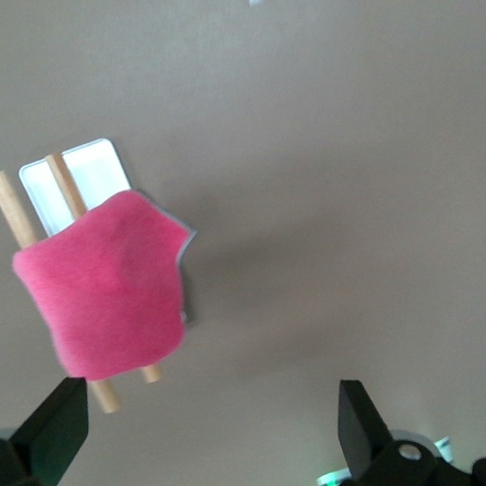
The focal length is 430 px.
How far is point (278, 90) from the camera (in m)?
0.463
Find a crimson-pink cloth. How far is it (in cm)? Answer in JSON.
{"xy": [102, 282], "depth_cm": 38.1}
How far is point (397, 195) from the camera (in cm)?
50.6
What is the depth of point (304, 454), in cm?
59.1
